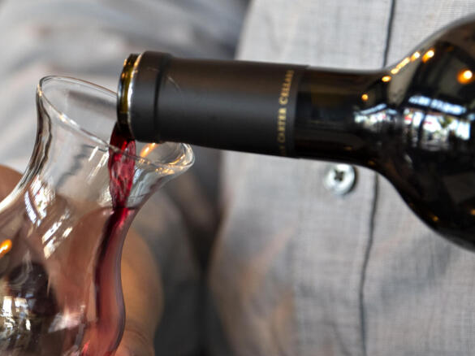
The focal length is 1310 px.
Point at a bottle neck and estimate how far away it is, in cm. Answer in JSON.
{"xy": [254, 106], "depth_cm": 41.0}
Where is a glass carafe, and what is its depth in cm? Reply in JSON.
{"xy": [21, 307], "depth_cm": 44.2}
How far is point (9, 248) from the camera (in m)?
0.45
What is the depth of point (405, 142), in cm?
41.8
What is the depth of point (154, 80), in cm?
41.4
